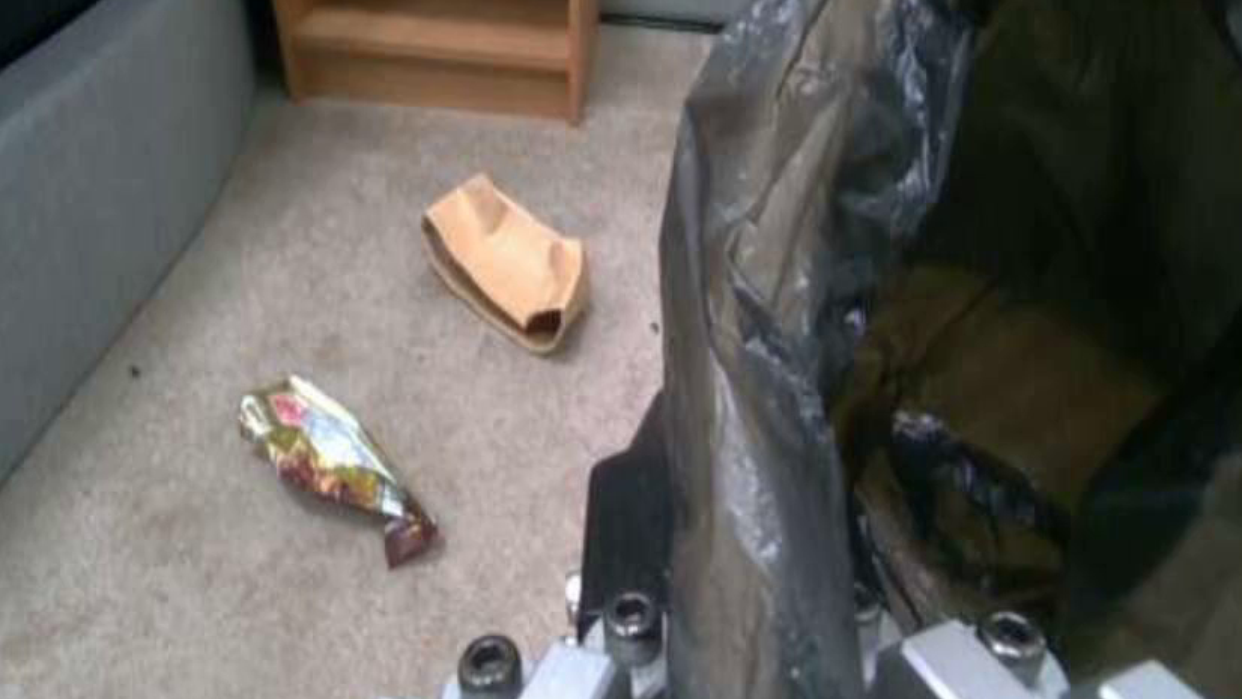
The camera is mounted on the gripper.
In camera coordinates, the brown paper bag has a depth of 73.1 cm.
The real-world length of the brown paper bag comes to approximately 18.3 cm.
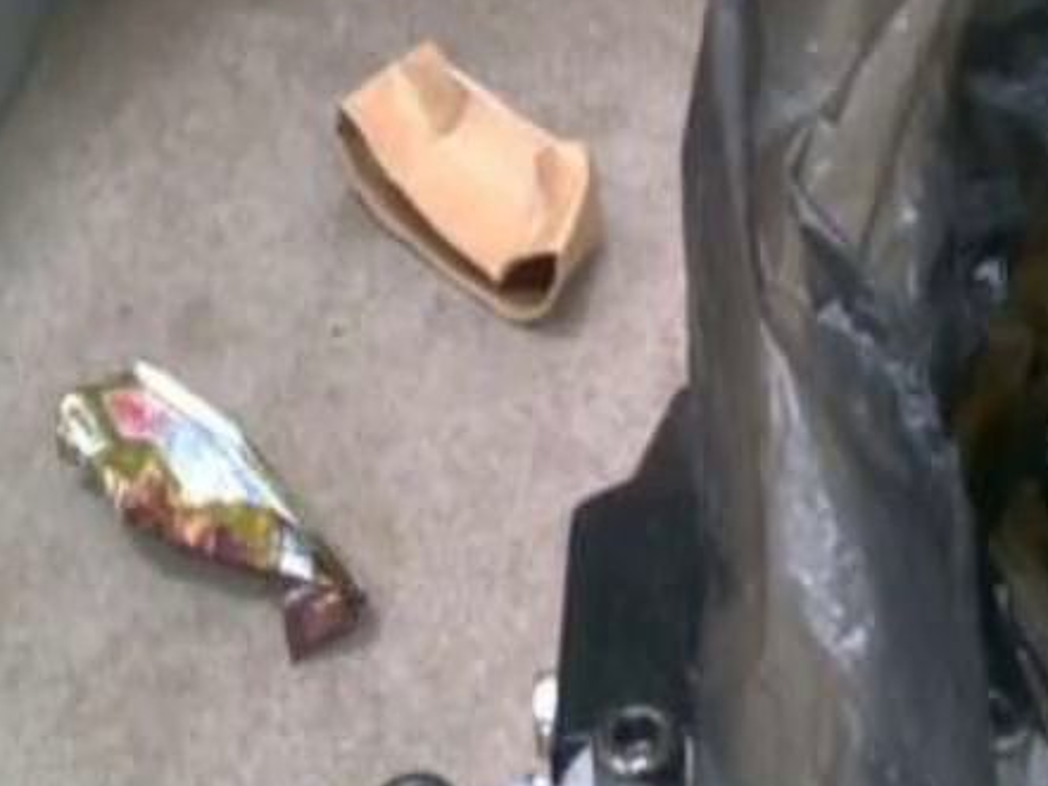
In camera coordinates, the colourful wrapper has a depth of 60.3 cm.
